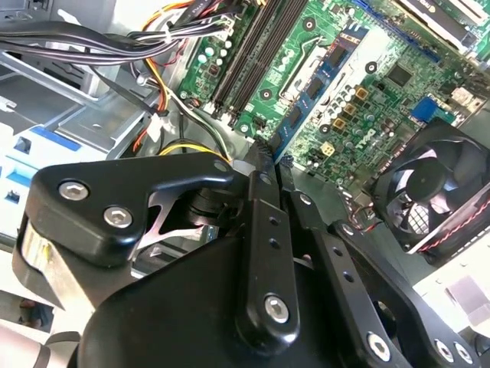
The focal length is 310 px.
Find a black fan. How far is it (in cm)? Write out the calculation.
Position in the image: (436, 185)
Endpoints: (384, 220), (472, 140)
Span in pixels = sqrt((472 - 384)^2 + (220 - 140)^2) = 119 px
Physical span: about 9.2 cm
Depth = focal length * physical span / span in pixels = 310 * 9.2 / 119 = 24.0 cm
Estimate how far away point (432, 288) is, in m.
0.23
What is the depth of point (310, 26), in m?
0.28
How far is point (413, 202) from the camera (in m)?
0.26
